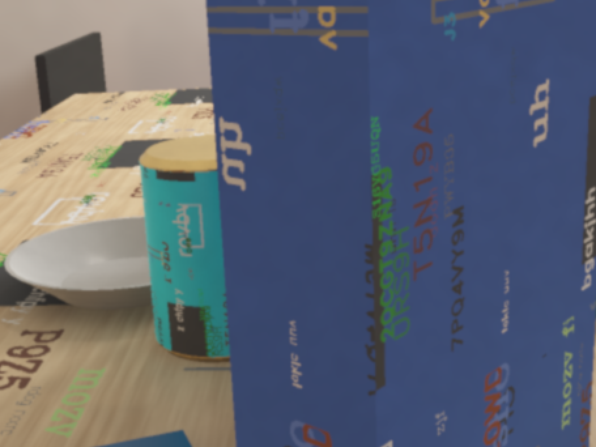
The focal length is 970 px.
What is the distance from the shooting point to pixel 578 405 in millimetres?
399

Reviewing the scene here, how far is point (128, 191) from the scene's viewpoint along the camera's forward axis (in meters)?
0.880

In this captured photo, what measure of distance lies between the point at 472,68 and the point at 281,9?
6.4 centimetres

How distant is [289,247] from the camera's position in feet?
0.952

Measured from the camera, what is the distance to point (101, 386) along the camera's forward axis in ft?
1.603

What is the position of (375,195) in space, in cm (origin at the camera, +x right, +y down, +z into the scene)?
(2.1, -0.8, 26.7)

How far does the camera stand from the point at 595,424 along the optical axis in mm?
437

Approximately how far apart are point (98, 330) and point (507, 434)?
28.3 cm

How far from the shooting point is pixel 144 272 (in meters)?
0.646

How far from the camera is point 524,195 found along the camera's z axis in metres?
0.334

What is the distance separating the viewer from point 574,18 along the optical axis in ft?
1.123

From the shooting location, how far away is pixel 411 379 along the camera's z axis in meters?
0.296

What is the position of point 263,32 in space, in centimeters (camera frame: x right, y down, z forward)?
(-1.0, -5.4, 27.6)

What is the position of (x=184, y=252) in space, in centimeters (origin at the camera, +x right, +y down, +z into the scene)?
(-5.8, 1.5, 49.3)
